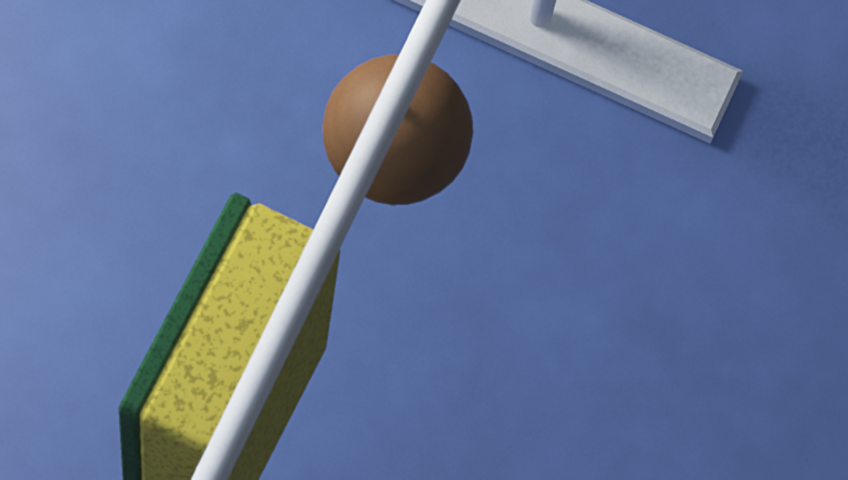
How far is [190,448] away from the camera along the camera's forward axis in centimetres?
102.7

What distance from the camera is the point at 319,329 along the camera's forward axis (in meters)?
1.093

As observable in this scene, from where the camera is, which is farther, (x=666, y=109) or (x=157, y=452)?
(x=666, y=109)

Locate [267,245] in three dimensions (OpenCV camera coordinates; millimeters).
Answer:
(-43, 2, 1041)

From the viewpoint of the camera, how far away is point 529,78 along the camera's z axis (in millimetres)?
1478

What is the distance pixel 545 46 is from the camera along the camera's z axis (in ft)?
4.820

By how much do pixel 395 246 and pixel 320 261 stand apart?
432 mm

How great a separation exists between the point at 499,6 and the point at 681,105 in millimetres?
80

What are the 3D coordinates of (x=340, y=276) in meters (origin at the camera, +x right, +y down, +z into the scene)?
(-0.032, 0.014, 1.451)

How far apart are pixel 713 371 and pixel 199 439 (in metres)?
0.458

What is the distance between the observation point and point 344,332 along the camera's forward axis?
56.87 inches

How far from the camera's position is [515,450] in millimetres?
1436

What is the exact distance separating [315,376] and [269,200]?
72mm

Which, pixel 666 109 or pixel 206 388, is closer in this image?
pixel 206 388

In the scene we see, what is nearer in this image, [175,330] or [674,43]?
[175,330]

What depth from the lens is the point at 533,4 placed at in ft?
4.777

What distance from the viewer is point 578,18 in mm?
1473

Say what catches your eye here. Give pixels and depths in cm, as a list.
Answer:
- ball [417, 139]: 105.7 cm
